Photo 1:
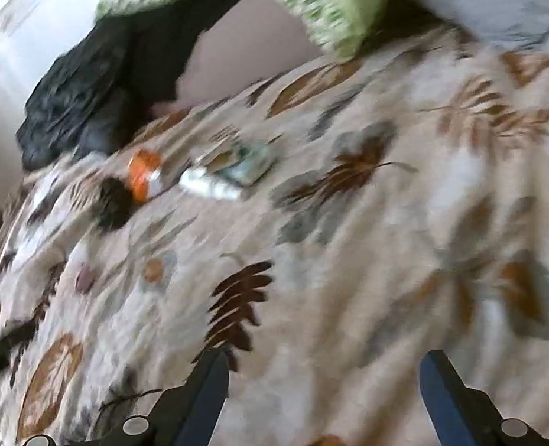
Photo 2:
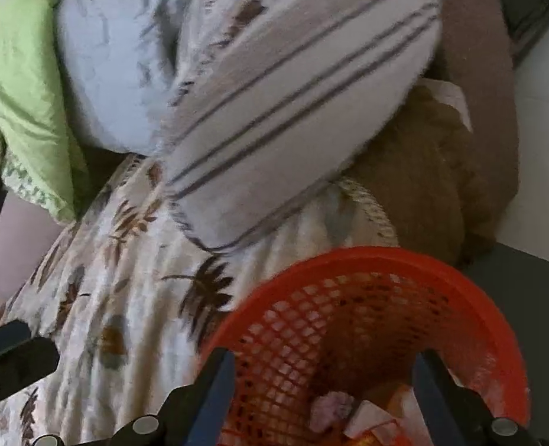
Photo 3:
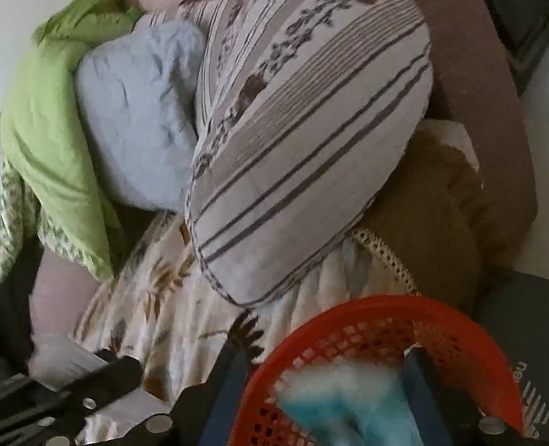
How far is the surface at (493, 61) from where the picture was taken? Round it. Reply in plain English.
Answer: About 41 cm from the camera.
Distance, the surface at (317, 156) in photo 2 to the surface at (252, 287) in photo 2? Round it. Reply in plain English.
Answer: Just about 12 cm.
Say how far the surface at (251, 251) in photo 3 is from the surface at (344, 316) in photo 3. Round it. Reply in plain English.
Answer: Straight line: 9 cm.
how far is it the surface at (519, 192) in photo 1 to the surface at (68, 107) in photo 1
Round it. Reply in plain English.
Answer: Somewhere around 84 cm.
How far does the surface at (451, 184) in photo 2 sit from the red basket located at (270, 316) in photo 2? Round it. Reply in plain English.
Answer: Approximately 22 cm.
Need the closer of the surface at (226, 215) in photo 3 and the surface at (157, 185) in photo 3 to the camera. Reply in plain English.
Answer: the surface at (226, 215) in photo 3
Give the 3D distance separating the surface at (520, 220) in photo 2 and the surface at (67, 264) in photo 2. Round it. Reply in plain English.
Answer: It comes to 86 cm.
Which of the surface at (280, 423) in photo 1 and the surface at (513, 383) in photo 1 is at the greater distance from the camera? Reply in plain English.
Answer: The surface at (280, 423) in photo 1.
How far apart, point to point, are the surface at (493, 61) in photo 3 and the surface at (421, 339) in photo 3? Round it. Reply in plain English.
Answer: Just about 42 cm.
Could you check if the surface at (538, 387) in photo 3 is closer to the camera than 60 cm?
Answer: Yes.
